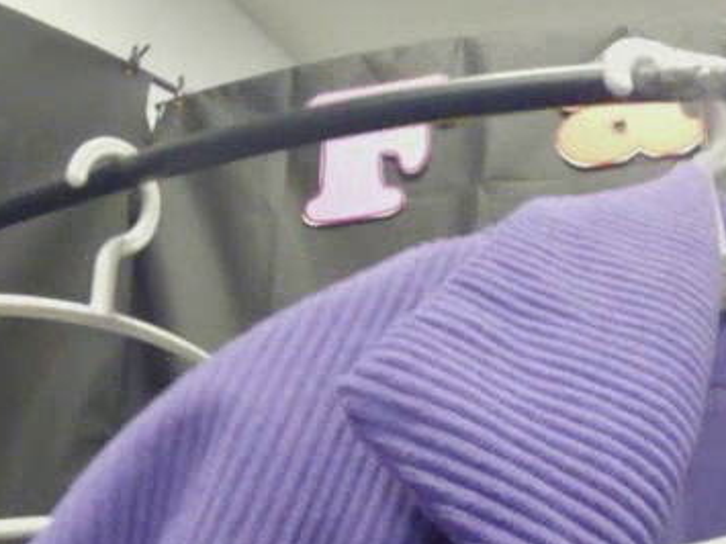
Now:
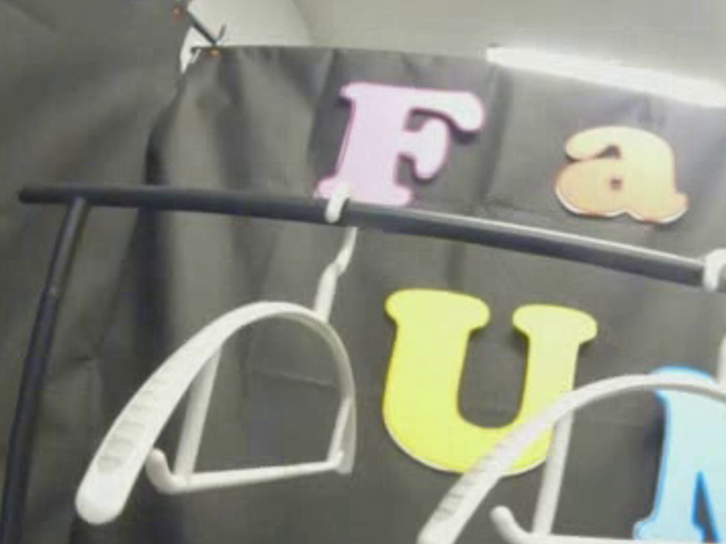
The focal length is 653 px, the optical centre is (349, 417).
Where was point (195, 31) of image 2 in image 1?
[155, 87]
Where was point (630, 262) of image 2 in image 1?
[493, 105]
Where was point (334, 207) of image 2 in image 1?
[98, 171]
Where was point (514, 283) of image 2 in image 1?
hidden
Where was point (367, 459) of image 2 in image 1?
hidden
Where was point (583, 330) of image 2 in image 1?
hidden
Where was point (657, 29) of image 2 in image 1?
out of view
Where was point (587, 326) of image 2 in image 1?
hidden
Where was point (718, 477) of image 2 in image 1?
out of view
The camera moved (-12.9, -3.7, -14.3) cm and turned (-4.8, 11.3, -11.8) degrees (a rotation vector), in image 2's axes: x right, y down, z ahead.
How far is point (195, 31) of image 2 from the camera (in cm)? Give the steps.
Match in image 1: (155, 87)
Lens distortion: too large to triangulate
Depth by eye ≈ 129.4 cm
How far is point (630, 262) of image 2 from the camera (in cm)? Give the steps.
Match in image 1: (493, 105)
Lens distortion: too large to triangulate
Depth by eye ≈ 35.9 cm
